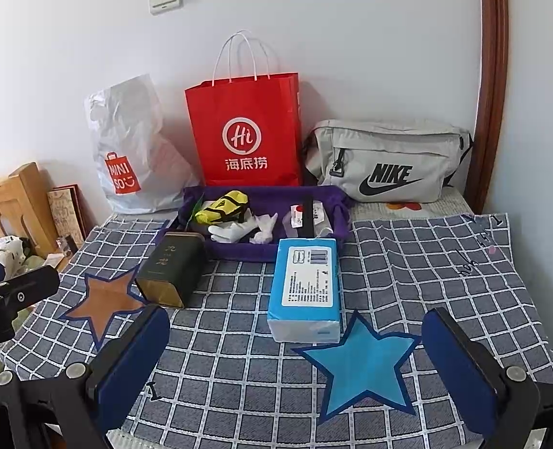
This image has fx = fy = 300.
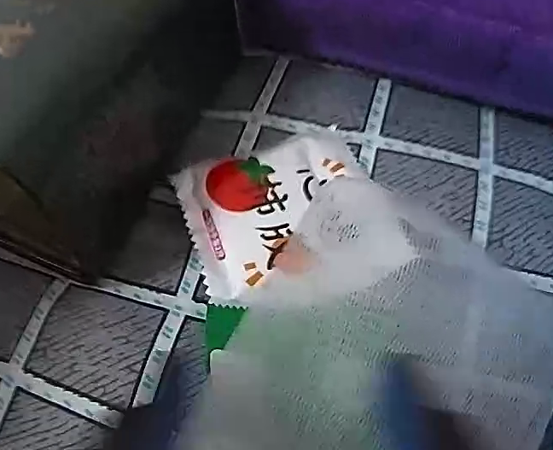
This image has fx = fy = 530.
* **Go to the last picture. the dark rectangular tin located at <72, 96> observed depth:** 12.4 centimetres
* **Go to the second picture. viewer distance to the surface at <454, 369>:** 14.1 centimetres
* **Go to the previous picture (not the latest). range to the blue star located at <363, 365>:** 33.0 centimetres
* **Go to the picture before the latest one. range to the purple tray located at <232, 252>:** 51.2 centimetres
